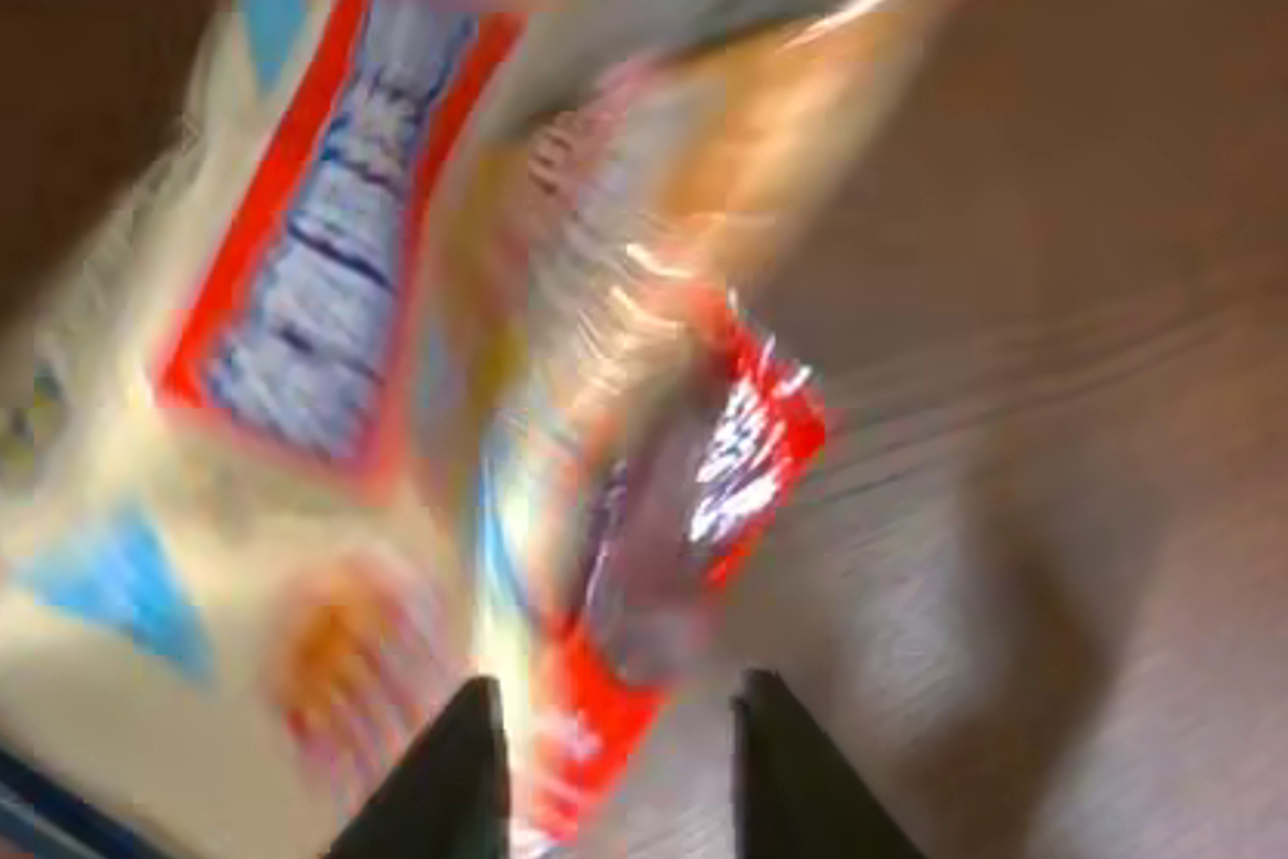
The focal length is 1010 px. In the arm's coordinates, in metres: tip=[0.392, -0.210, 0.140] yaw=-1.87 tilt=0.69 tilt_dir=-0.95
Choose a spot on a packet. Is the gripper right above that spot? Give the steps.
Packet: pixel (375, 359)
Where the gripper would land: (345, 574)
Offset right in the picture ≈ 0.005 m
Offset up in the picture ≈ 0.045 m
Picture right, in the arm's axes = (cos(yaw), sin(yaw)) = (cos(-1.87), sin(-1.87)) = (-0.295, -0.956)
Picture up, in the arm's axes = (-sin(yaw), cos(yaw)) = (0.956, -0.295)
Move = offset right × picture right + offset up × picture up = 0.005 × (-0.295, -0.956) + 0.045 × (0.956, -0.295) = (0.042, -0.018) m
Target = tip + move = (0.392, -0.210) + (0.042, -0.018) = (0.434, -0.228) m
Length of the move = √(0.042² + (-0.018)²) = 0.046 m
Lined up (within 0.02 m)? 0.046 ≥ 0.02, so no
